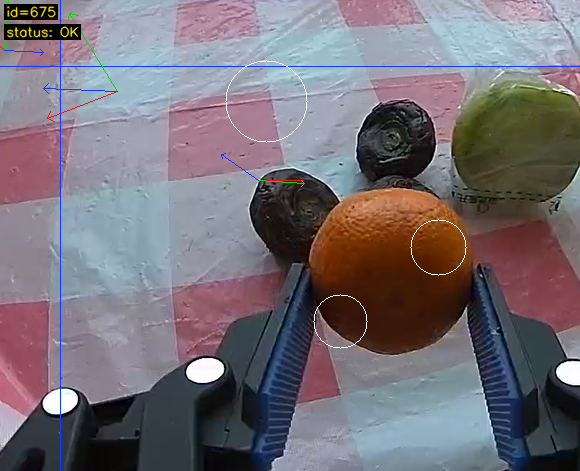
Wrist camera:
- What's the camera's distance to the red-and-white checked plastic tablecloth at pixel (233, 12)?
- 31.2 centimeters
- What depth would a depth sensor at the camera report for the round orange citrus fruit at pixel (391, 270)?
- 10.7 centimeters
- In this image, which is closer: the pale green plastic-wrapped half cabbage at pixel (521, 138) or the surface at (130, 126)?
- The pale green plastic-wrapped half cabbage at pixel (521, 138)
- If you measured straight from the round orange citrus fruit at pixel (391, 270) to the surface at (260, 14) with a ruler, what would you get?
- 25.9 centimeters
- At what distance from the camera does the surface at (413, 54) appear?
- 28.2 centimeters
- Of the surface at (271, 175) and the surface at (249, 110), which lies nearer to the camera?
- The surface at (271, 175)
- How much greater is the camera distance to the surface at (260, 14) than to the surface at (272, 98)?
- 5.0 centimeters
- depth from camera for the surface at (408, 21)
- 30.3 centimeters
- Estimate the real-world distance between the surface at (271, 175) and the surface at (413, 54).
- 15.0 centimeters
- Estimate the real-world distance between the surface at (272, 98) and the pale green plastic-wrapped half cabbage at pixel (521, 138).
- 13.3 centimeters
